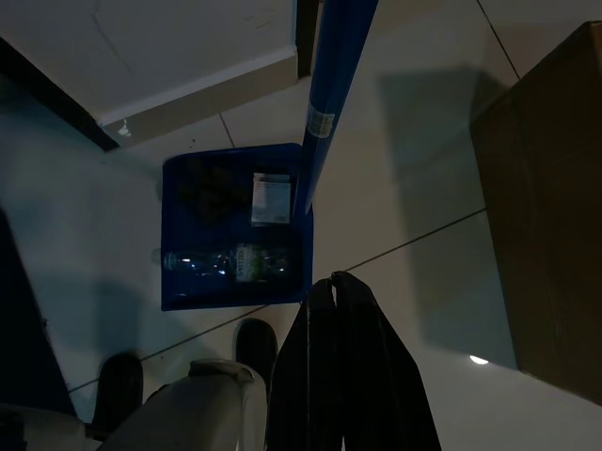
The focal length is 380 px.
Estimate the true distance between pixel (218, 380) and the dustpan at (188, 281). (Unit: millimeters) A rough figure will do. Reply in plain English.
It's about 364 mm.
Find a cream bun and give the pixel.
This photo doesn't show any cream bun.
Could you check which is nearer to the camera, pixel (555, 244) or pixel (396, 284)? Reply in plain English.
Going with pixel (555, 244).
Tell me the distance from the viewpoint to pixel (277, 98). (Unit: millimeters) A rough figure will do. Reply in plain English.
About 712 mm from the camera.
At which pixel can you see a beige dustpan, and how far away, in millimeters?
The camera can't see the beige dustpan from here.
